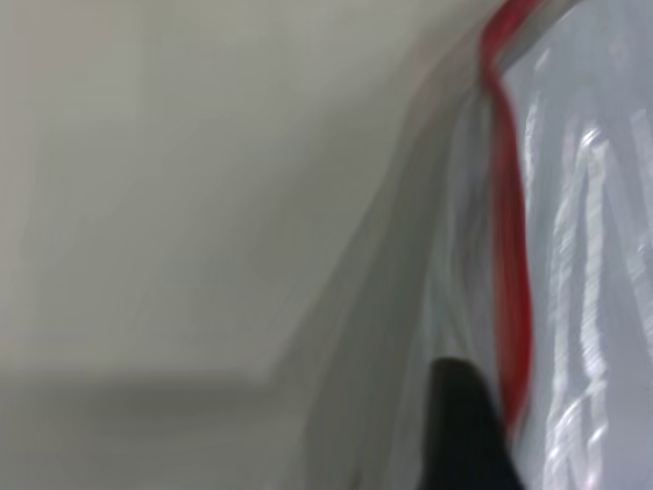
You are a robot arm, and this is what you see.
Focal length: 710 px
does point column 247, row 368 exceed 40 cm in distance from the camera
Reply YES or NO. NO.
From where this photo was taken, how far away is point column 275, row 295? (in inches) Close to 8.7 in.
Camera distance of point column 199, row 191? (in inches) Estimated at 8.7 in.
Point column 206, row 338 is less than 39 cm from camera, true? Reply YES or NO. YES.
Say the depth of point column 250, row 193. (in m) Its depth is about 0.227 m.
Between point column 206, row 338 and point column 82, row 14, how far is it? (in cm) Straight line: 10.8 cm.
